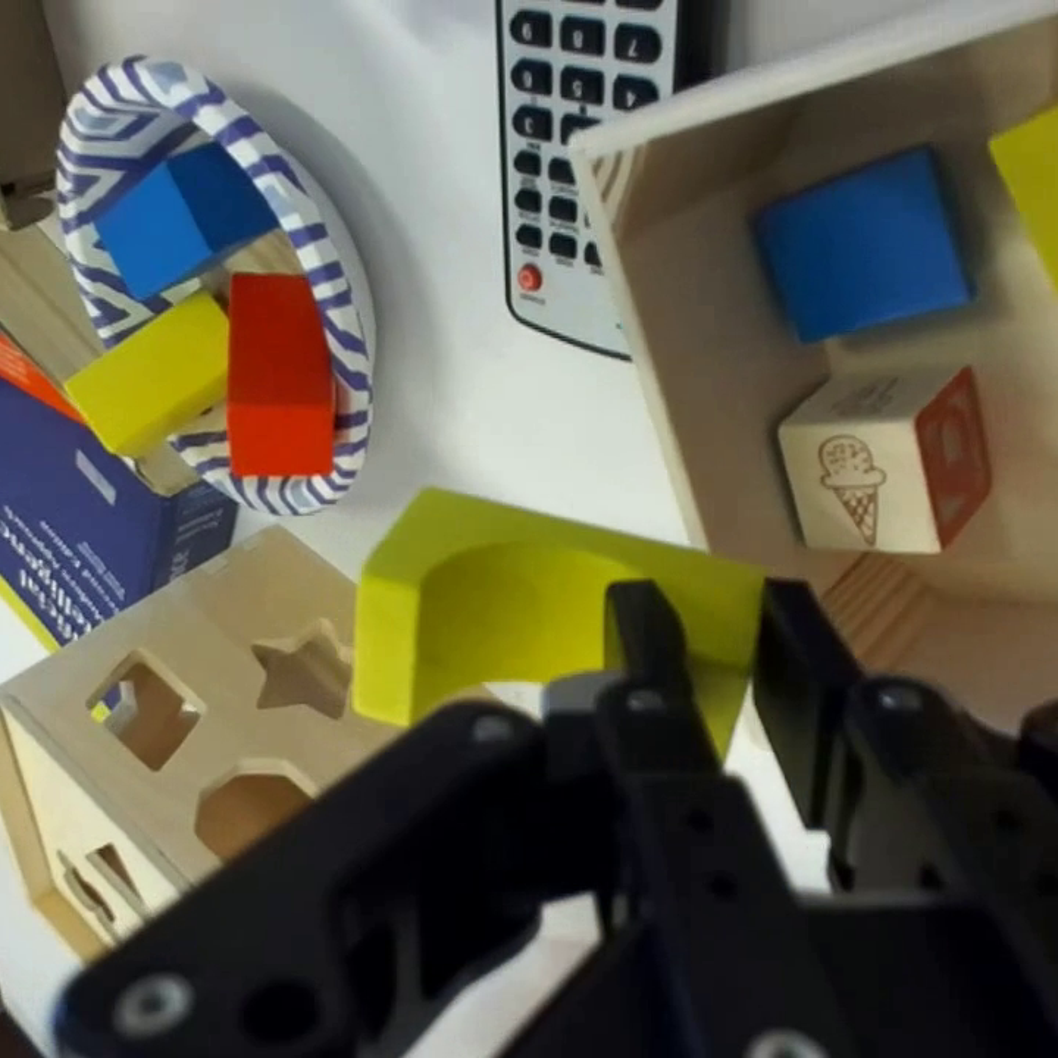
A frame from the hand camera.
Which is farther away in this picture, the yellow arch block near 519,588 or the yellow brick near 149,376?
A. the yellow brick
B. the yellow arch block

A. the yellow brick

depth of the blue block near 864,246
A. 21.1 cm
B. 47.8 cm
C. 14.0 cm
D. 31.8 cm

A. 21.1 cm

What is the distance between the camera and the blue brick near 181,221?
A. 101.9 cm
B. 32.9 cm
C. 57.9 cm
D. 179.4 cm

B. 32.9 cm

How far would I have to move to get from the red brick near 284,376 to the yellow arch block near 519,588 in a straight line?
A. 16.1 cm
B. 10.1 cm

A. 16.1 cm

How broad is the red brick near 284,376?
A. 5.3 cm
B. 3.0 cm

B. 3.0 cm

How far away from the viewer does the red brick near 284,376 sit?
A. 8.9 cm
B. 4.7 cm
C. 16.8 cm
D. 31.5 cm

D. 31.5 cm

